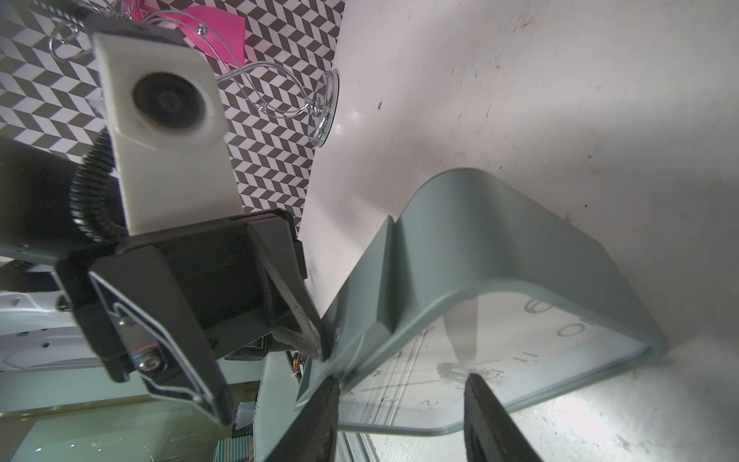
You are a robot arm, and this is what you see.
By how much does the camera's distance to the spot at <521, 166> exceed its distance to the spot at <330, 345>? Use millimeters.
The spot at <521, 166> is 47 mm farther back.
By how much does the camera's distance to the spot at <393, 54> exceed its distance to the spot at <620, 196>? Use millimeters.
The spot at <393, 54> is 184 mm farther back.
By how much does the camera's distance to the spot at <667, 210> exceed its distance to the spot at <325, 394>? Use millimeters.
The spot at <667, 210> is 22 mm farther back.
Distance, the spot at <163, 34> to the spot at <393, 54>? Use millimeters.
Approximately 246 mm.
the depth at the spot at <163, 34>? Use millimeters.
It's roughly 107 mm from the lens.
Please determine how far apart the spot at <521, 166> and the spot at <620, 196> are. Use millimeters.
Roughly 50 mm in a straight line.
Can you measure the spot at <667, 210> to the spot at <325, 394>? Use millimeters.
Approximately 140 mm.
